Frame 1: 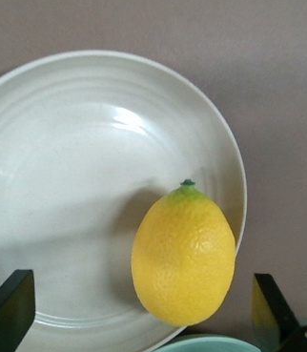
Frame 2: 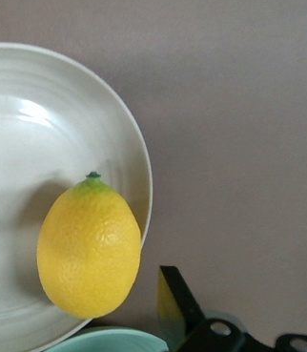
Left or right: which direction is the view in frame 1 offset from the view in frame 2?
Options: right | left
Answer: left
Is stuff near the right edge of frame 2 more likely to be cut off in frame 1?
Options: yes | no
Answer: yes
